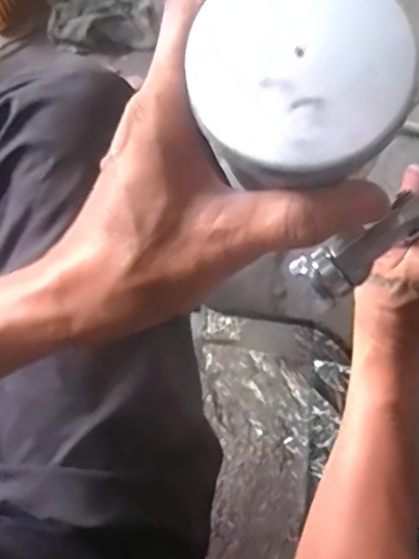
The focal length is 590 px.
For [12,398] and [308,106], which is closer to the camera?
[308,106]

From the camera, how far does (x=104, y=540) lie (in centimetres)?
44.7

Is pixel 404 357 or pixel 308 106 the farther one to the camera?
pixel 404 357

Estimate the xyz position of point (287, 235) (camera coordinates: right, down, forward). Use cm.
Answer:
(2.9, -1.7, 21.6)

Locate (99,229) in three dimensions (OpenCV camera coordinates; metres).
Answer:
(-0.042, -0.020, 0.232)

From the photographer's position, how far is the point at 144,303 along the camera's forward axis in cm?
23.6

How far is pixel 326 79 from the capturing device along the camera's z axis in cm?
18.5

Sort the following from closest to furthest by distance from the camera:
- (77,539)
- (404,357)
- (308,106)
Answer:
(308,106) < (404,357) < (77,539)

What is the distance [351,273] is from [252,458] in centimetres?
34.4

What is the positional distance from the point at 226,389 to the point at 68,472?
0.683 ft

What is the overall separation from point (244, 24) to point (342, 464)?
298mm

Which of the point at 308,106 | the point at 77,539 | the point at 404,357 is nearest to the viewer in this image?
the point at 308,106

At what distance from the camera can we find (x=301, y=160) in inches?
7.44

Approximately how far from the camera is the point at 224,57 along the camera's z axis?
0.634 feet

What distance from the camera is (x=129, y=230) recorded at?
0.741 feet

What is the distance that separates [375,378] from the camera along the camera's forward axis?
38.8 cm

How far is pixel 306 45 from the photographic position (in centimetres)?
18.6

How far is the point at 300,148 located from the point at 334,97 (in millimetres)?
20

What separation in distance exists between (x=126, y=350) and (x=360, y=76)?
0.309 metres

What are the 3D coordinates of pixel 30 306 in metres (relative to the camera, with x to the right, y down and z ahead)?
(-0.070, 0.010, 0.245)

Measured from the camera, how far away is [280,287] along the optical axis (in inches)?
26.49

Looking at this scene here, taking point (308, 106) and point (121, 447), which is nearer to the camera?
point (308, 106)

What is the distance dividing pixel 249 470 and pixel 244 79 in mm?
478
